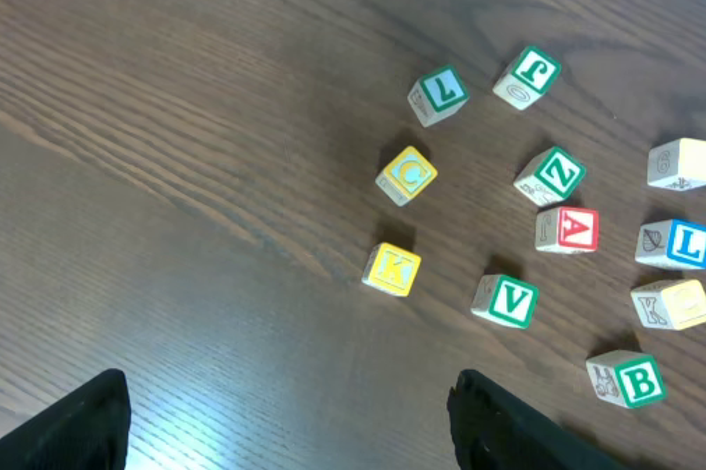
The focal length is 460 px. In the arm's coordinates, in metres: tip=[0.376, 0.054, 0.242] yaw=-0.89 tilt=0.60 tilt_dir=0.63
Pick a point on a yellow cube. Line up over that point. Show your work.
Yellow cube: pixel (671, 304)
Where the gripper would land: (274, 329)
Offset right in the picture ≈ 0.281 m
Offset up in the picture ≈ 0.020 m
Picture right, in the arm's axes = (cos(yaw), sin(yaw)) = (cos(-0.89), sin(-0.89)) = (0.629, -0.777)
Picture up, in the arm's axes = (-sin(yaw), cos(yaw)) = (0.777, 0.629)
Move = offset right × picture right + offset up × picture up = 0.281 × (0.629, -0.777) + 0.020 × (0.777, 0.629) = (0.192, -0.206) m
Goal = tip + move = (0.376, 0.054) + (0.192, -0.206) = (0.568, -0.152) m
Length of the move = √(0.192² + (-0.206)²) = 0.282 m
Lined up already (within 0.02 m)? 0.282 ≥ 0.02, so no
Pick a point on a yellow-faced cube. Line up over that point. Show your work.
Yellow-faced cube: pixel (392, 265)
Where the gripper would land: (274, 329)
Offset right in the picture ≈ 0.082 m
Offset up in the picture ≈ 0.046 m
Picture right, in the arm's axes = (cos(yaw), sin(yaw)) = (cos(-0.89), sin(-0.89)) = (0.629, -0.777)
Picture up, in the arm's axes = (-sin(yaw), cos(yaw)) = (0.777, 0.629)
Move = offset right × picture right + offset up × picture up = 0.082 × (0.629, -0.777) + 0.046 × (0.777, 0.629) = (0.087, -0.035) m
Goal = tip + move = (0.376, 0.054) + (0.087, -0.035) = (0.463, 0.019) m
Length of the move = √(0.087² + (-0.035)²) = 0.094 m
Lined up already (within 0.02 m)? 0.094 ≥ 0.02, so no
